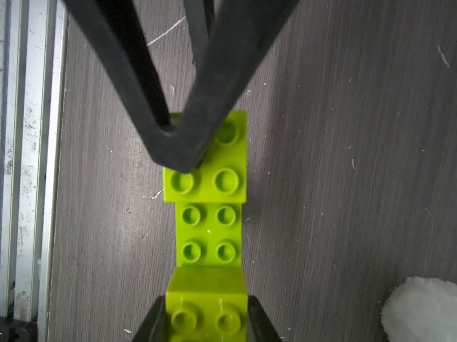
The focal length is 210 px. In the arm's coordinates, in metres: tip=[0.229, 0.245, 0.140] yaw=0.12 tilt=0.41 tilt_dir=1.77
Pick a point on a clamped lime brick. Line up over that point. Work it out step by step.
Clamped lime brick: pixel (207, 321)
Where the gripper would land: (215, 230)
Gap right in the image ~ -0.001 m
Gap up in the image ~ 0.004 m
Image right, in the arm's axes = (cos(yaw), sin(yaw)) = (cos(0.12), sin(0.12)) = (0.993, 0.120)
Image up, in the arm's axes = (-sin(yaw), cos(yaw)) = (-0.120, 0.993)
Move = gap right * image right + gap up * image up = -0.001 * (0.993, 0.120) + 0.004 * (-0.120, 0.993) = (-0.001, 0.004) m
New position = tip + move = (0.229, 0.245) + (-0.001, 0.004) = (0.228, 0.249) m
Distance to move = sqrt((-0.001)**2 + 0.004**2) = 0.004 m
Lined up already (within 0.02 m)? 0.004 < 0.02, so yes
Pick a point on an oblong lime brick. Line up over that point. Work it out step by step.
Oblong lime brick: pixel (208, 232)
Where the gripper would land: (215, 230)
Gap right in the image ~ -0.001 m
Gap up in the image ~ 0.030 m
Image right, in the arm's axes = (cos(yaw), sin(yaw)) = (cos(0.12), sin(0.12)) = (0.993, 0.120)
Image up, in the arm's axes = (-sin(yaw), cos(yaw)) = (-0.120, 0.993)
Move = gap right * image right + gap up * image up = -0.001 * (0.993, 0.120) + 0.030 * (-0.120, 0.993) = (-0.005, 0.030) m
New position = tip + move = (0.229, 0.245) + (-0.005, 0.030) = (0.224, 0.275) m
Distance to move = sqrt((-0.005)**2 + 0.030**2) = 0.030 m
Lined up already (within 0.02 m)? 0.030 >= 0.02, so no
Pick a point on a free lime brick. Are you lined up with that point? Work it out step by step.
Free lime brick: pixel (231, 180)
Where the gripper would land: (215, 230)
Gap right in the image ~ 0.007 m
Gap up in the image ~ 0.053 m
Image right, in the arm's axes = (cos(yaw), sin(yaw)) = (cos(0.12), sin(0.12)) = (0.993, 0.120)
Image up, in the arm's axes = (-sin(yaw), cos(yaw)) = (-0.120, 0.993)
Move = gap right * image right + gap up * image up = 0.007 * (0.993, 0.120) + 0.053 * (-0.120, 0.993) = (0.001, 0.053) m
New position = tip + move = (0.229, 0.245) + (0.001, 0.053) = (0.230, 0.298) m
Distance to move = sqrt(0.001**2 + 0.053**2) = 0.053 m
Lined up (within 0.02 m)? 0.053 >= 0.02, so no
